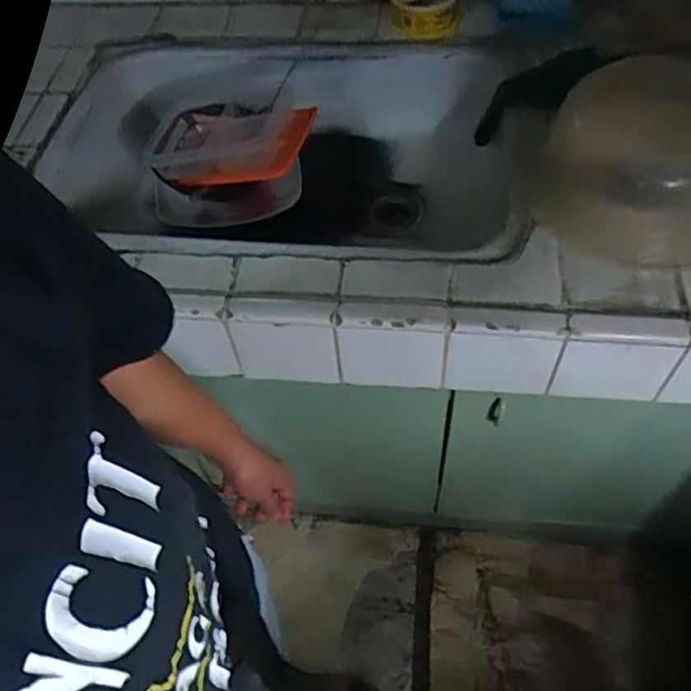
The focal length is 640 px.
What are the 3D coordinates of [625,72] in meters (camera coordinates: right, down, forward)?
(0.289, -0.281, 0.657)

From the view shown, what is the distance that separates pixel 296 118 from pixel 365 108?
0.656 ft

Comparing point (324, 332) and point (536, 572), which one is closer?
point (324, 332)

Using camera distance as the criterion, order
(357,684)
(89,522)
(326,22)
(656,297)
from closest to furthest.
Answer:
1. (89,522)
2. (656,297)
3. (326,22)
4. (357,684)

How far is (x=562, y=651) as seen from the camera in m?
1.133

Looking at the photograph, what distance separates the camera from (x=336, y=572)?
1262 mm

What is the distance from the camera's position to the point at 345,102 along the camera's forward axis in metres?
1.060

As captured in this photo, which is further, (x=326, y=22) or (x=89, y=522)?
(x=326, y=22)

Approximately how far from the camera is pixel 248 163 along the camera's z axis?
2.648ft

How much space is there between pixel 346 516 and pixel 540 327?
0.800m

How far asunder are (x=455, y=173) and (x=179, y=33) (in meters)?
0.516

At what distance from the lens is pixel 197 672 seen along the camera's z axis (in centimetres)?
29.0

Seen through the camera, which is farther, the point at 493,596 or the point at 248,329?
the point at 493,596

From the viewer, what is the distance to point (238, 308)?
2.093 feet

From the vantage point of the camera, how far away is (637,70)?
0.645 meters

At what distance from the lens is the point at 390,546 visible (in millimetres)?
1266

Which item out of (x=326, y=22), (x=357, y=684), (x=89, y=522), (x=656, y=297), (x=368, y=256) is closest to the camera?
(x=89, y=522)

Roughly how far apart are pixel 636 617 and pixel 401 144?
920mm

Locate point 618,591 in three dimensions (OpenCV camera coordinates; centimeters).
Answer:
(49.7, 44.9, 116.0)

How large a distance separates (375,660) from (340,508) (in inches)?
11.05

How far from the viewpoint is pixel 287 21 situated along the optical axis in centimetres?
107.6

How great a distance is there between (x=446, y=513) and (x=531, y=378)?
2.238 feet

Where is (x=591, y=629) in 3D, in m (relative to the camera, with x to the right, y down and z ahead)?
(0.449, 0.520, 1.166)
